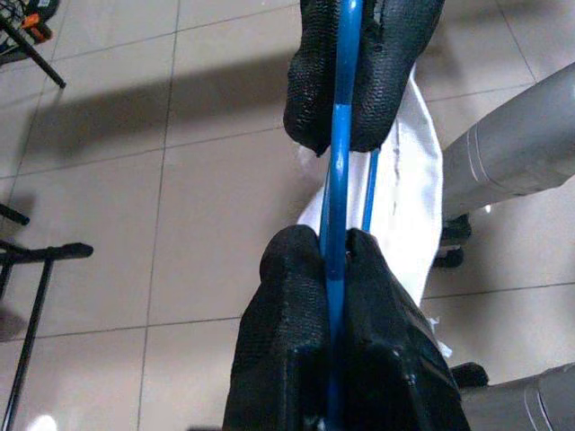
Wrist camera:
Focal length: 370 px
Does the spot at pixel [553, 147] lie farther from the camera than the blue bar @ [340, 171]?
Yes
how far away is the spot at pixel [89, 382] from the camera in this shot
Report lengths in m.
0.853 m
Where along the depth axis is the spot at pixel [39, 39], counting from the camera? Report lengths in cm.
138.5 cm
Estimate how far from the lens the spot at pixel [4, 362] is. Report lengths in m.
0.903 m
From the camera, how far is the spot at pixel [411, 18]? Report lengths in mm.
81 mm
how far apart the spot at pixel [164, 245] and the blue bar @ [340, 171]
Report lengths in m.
0.960 m
